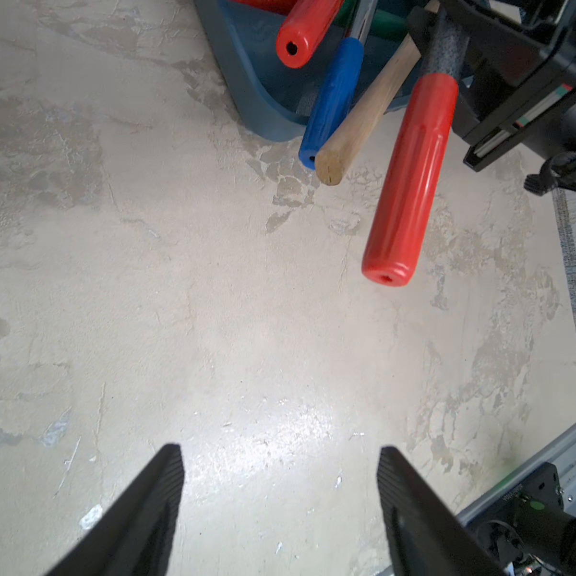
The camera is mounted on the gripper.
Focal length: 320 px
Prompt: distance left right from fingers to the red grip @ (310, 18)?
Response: Right: 1.7 cm

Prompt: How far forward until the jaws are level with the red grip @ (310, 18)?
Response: 19.4 cm

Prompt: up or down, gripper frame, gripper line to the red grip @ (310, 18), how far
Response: Up: 13.5 cm

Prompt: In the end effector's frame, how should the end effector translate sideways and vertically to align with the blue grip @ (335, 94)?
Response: Right: 4.1 cm, up: 9.6 cm

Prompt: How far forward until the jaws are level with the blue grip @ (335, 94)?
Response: 23.3 cm

